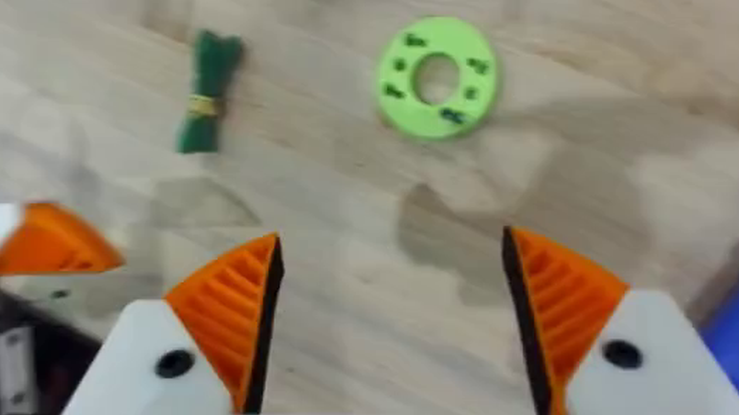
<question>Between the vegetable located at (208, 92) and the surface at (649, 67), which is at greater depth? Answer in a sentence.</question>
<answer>The vegetable located at (208, 92) is further.</answer>
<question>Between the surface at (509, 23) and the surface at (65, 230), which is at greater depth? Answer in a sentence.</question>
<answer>The surface at (509, 23) is further.</answer>
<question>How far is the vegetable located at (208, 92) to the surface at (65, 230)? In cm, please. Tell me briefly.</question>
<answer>Looks like 17.8 centimeters.</answer>
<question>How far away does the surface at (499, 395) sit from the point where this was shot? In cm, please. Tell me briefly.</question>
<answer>Roughly 41.6 centimeters from the viewpoint.</answer>
